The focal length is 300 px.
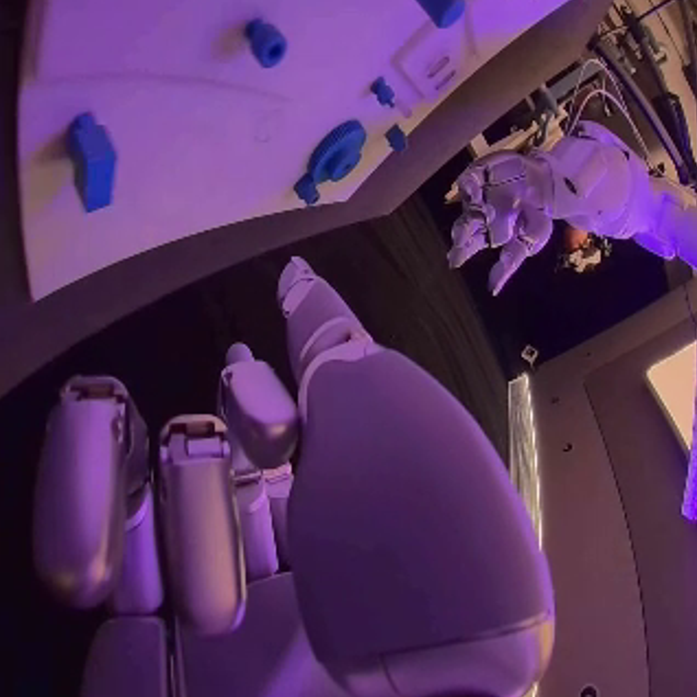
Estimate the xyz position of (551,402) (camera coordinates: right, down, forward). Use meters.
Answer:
(1.841, 0.335, 2.326)

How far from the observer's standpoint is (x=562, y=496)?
1.554 meters

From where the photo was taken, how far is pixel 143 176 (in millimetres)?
124

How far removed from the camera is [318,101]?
0.185 meters

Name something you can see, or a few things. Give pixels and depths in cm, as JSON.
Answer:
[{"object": "gear", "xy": [334, 154], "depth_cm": 24.8}]

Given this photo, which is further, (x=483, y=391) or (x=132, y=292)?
(x=483, y=391)

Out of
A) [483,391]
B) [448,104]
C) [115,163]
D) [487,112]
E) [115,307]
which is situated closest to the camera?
[115,163]

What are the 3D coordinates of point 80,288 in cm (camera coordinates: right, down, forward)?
(-18.3, -4.0, 15.2)

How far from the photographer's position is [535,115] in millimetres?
1244

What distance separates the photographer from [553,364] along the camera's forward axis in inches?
106.81

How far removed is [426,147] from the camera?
1.557ft

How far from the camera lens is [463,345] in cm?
202.5

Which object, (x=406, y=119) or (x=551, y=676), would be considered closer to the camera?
(x=406, y=119)

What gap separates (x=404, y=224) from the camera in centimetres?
191.6

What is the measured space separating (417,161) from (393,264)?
3.328 ft

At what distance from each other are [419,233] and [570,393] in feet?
5.710

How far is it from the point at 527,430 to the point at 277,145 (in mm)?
2689

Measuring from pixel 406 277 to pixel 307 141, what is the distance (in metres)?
1.438
